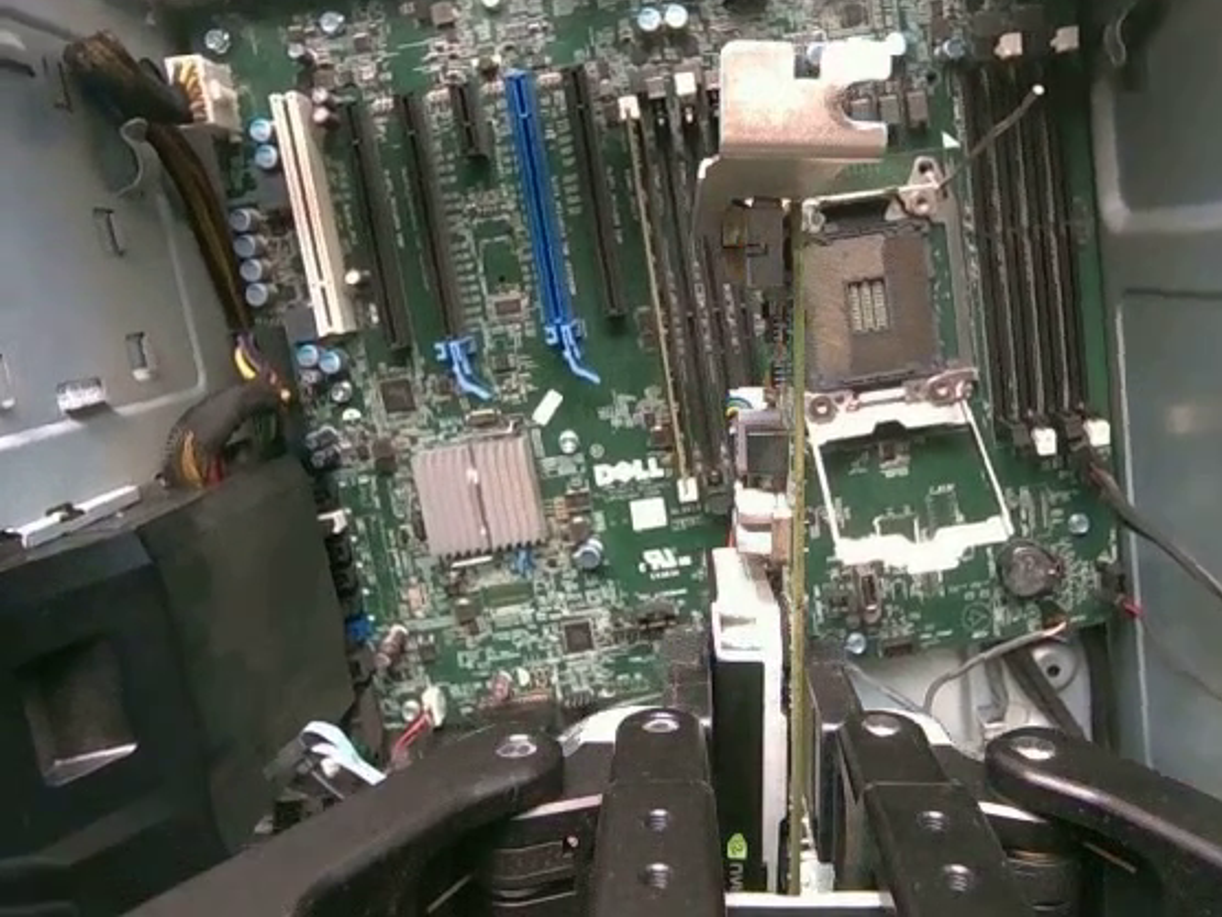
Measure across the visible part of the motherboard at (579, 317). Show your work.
Actual span ~ 30.4 cm
Edges: (297, 366), (1094, 228)
Span in the image = sqrt((1094 - 297)**2 + (366 - 228)**2) = 809 px
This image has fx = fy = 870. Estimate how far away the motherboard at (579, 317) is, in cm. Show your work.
Depth = focal length * actual span / span in the image = 870 * 30.4 / 809 = 32.7 cm
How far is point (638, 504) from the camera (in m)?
0.338
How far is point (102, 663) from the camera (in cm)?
21.1
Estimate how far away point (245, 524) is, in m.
0.265
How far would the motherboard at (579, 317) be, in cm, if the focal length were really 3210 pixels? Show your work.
Depth = focal length * actual span / span in the image = 3210 * 30.4 / 809 = 120.6 cm
